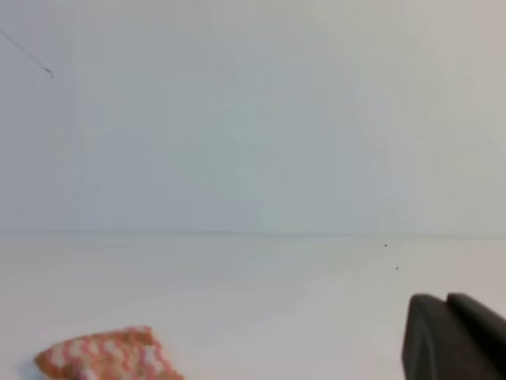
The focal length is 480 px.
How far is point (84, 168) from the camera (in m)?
0.62
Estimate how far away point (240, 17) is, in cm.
58.5
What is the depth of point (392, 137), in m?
0.65
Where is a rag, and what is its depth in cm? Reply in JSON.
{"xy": [107, 354], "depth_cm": 39.1}
